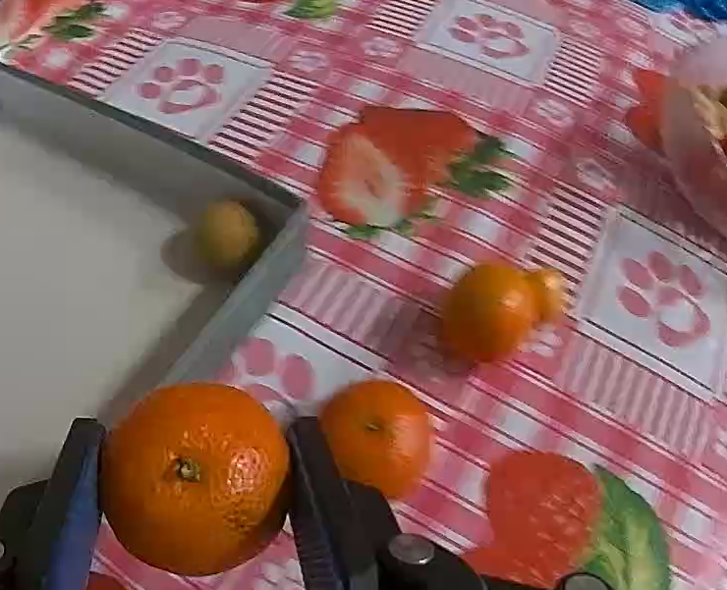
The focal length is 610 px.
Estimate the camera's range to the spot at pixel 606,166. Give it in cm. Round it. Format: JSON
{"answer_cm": 27}

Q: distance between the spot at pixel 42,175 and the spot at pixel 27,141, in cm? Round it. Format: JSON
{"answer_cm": 3}

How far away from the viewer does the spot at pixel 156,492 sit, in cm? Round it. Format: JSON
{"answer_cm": 9}

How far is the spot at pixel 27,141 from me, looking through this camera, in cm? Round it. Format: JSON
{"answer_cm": 26}

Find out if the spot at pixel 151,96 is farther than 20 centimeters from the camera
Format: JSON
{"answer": true}

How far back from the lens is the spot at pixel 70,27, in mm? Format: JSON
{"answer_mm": 309}

